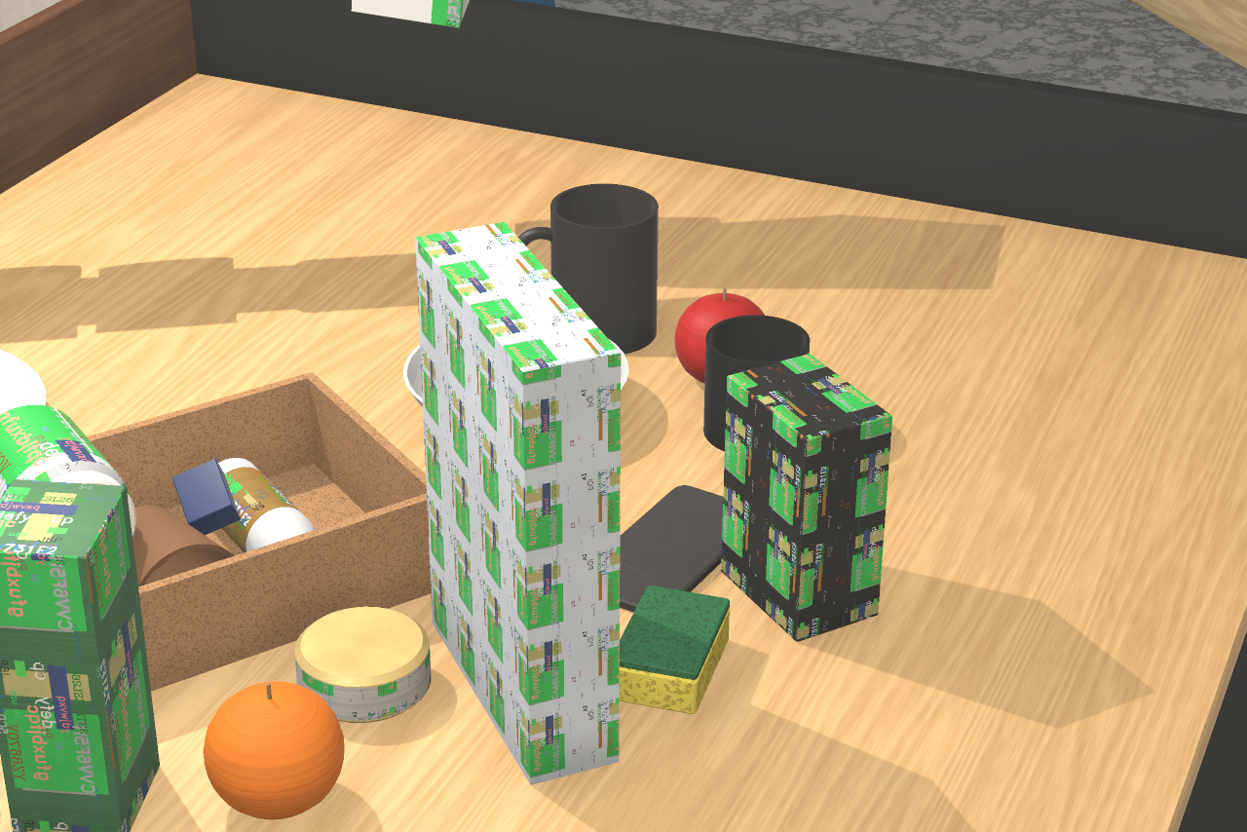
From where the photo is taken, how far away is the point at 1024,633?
4.986 ft

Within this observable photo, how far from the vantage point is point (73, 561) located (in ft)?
4.044

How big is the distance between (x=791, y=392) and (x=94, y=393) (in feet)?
1.998

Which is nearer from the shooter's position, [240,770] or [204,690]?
[240,770]

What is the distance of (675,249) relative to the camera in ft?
6.645

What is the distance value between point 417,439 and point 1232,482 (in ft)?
1.992

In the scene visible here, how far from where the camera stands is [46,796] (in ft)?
4.322

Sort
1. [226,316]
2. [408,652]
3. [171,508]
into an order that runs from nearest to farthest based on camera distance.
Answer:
1. [408,652]
2. [171,508]
3. [226,316]

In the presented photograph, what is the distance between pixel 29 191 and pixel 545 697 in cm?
99.8

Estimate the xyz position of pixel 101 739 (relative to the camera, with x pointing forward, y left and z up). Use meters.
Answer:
(1.292, 0.294, -0.183)

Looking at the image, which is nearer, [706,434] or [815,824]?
[815,824]

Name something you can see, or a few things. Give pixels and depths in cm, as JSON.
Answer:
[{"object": "box", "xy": [805, 495], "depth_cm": 145.2}, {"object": "mug", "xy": [607, 257], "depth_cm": 180.9}]

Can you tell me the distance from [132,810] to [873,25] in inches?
151.76

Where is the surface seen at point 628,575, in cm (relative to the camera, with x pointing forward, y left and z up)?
(156.3, -0.4, -10.9)

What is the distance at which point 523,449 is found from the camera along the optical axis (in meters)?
1.263

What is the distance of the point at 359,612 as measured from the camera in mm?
1476

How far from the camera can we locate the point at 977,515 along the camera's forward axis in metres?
1.646

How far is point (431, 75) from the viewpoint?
7.451 ft
